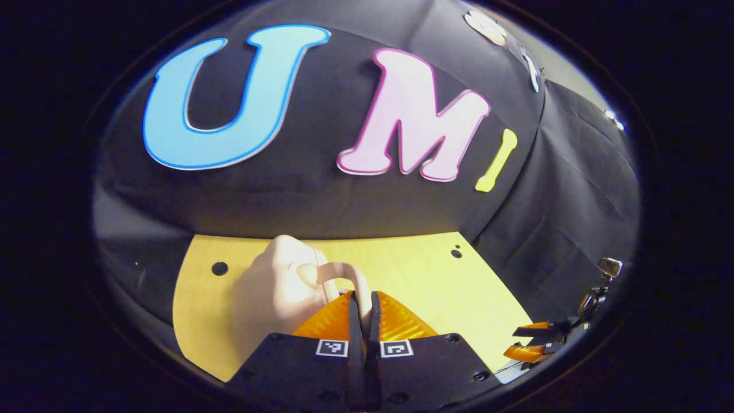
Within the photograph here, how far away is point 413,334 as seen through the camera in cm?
7.2

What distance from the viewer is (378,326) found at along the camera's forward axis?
0.083 metres

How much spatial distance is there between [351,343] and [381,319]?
29 millimetres

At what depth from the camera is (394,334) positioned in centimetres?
7.3

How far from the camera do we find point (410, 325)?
8.2cm

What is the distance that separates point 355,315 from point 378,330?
2.2 centimetres

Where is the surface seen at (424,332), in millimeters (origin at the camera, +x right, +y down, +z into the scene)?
(28, 72, 74)

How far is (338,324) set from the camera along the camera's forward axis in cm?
8.4

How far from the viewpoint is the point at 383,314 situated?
0.319 ft

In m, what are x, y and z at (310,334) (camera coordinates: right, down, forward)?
(-0.031, 0.072, 0.071)

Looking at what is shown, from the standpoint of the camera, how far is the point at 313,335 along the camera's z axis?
0.070 m

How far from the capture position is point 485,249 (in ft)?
2.564

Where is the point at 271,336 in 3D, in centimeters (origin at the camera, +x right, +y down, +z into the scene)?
(-4.7, 6.7, 5.7)

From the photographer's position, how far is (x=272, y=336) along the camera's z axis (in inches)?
2.24
